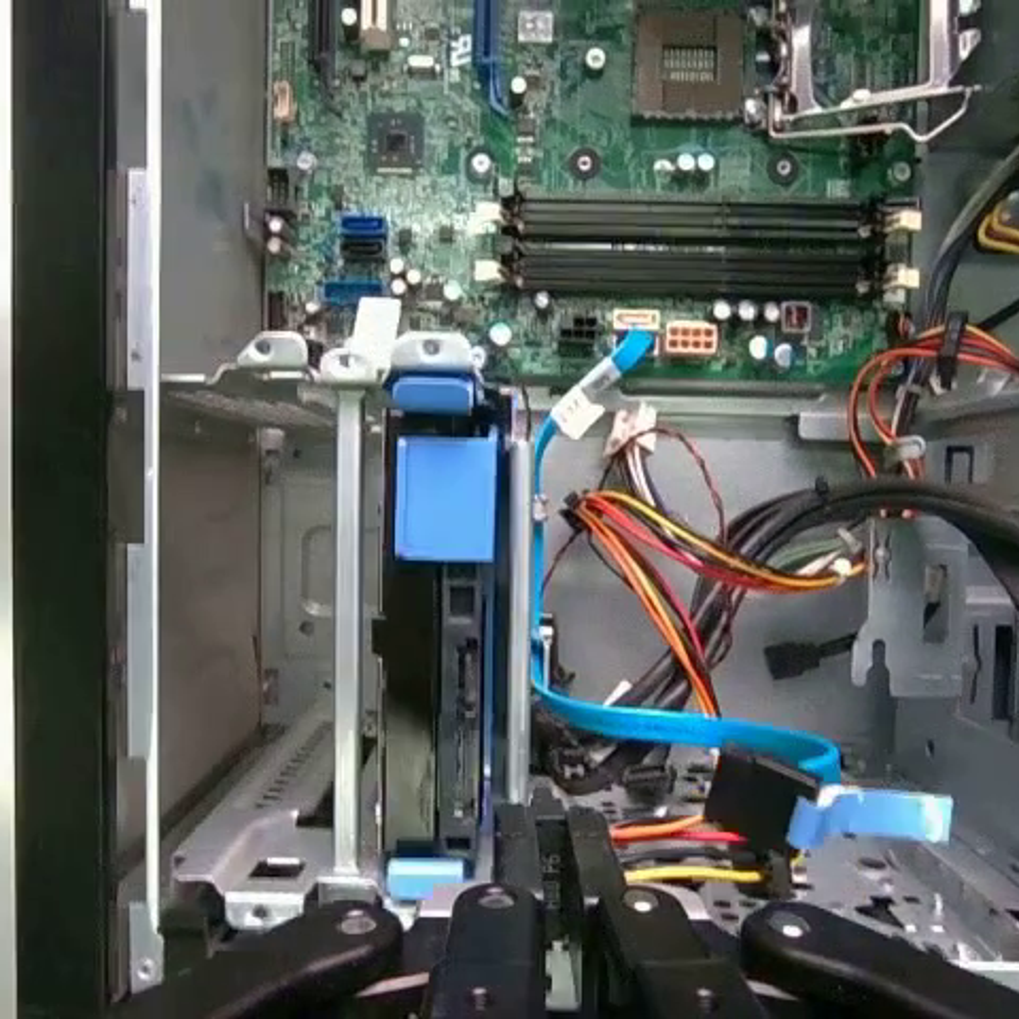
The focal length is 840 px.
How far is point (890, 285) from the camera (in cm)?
30.2
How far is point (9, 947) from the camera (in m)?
0.35
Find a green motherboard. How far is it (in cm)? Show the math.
Pixel: (550, 170)
Opposite edges: (270, 192), (913, 192)
Size in pixels = 913 − 270 = 643 px
Real size ≈ 24.2 cm
Depth = focal length × real size ÷ size in pixels = 840 × 24.2 ÷ 643 = 31.6 cm
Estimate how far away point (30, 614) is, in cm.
16.6
